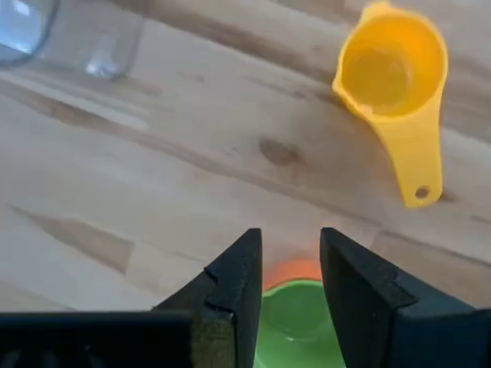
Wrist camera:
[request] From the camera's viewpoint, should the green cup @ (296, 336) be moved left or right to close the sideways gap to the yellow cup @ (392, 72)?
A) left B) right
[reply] B
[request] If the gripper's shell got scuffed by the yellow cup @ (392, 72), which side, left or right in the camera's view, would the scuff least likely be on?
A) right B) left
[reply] B
